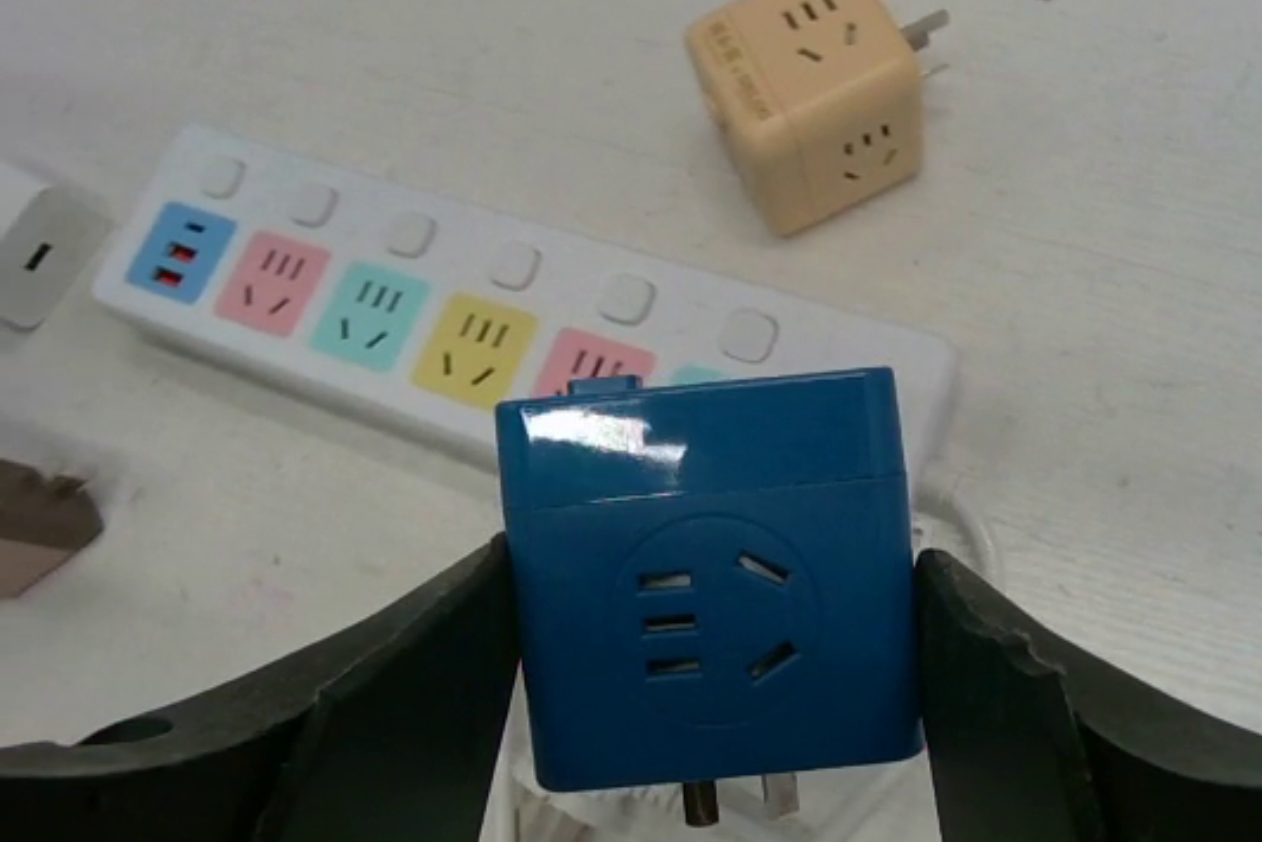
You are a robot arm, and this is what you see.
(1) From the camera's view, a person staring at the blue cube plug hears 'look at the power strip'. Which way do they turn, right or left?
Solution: Left.
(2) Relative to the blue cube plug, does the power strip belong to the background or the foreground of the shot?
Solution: The background.
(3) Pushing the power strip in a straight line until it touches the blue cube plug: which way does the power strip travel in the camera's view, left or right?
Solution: Right.
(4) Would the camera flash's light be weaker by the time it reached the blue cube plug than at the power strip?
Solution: No.
